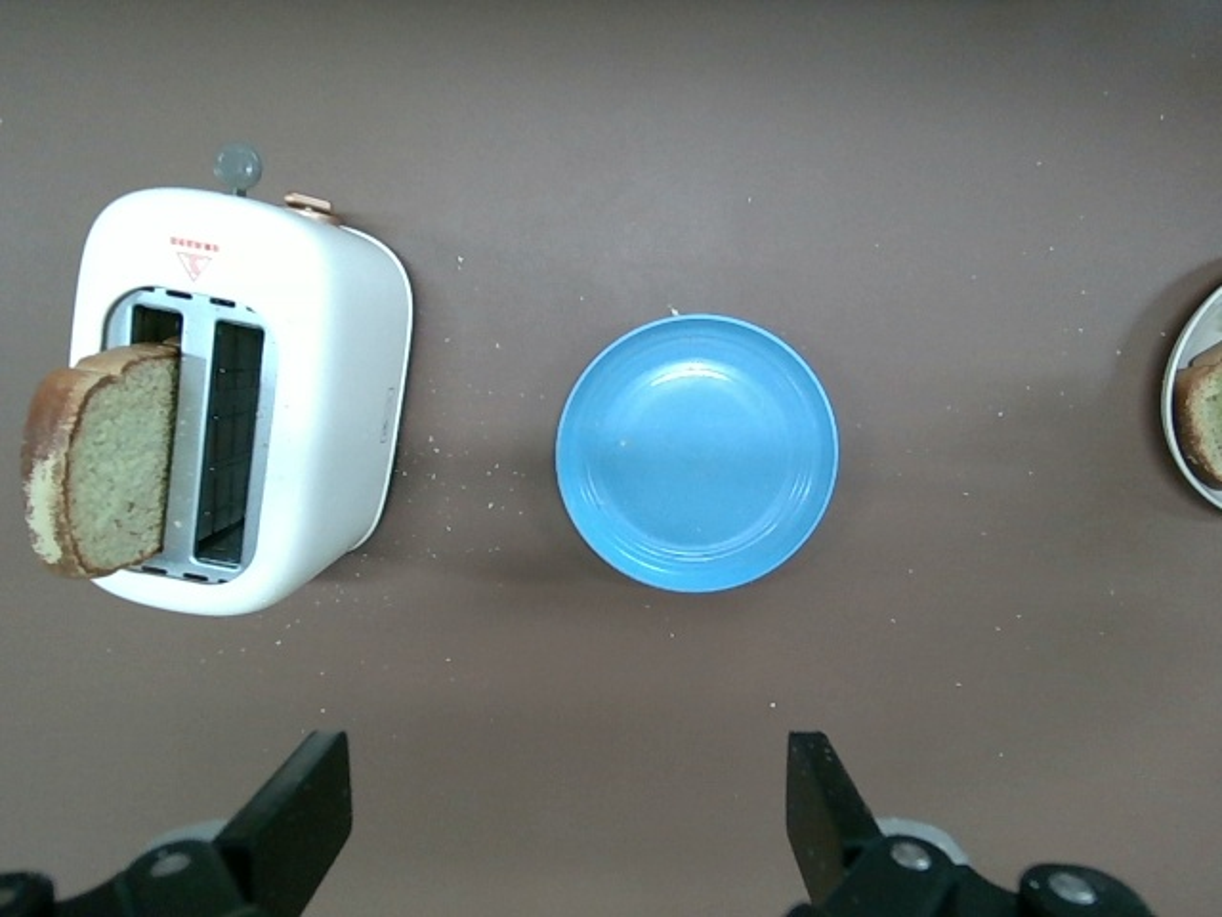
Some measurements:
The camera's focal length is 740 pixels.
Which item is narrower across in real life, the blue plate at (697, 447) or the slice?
The slice
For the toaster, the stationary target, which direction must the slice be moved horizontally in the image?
Right
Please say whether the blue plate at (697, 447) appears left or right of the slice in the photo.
Right
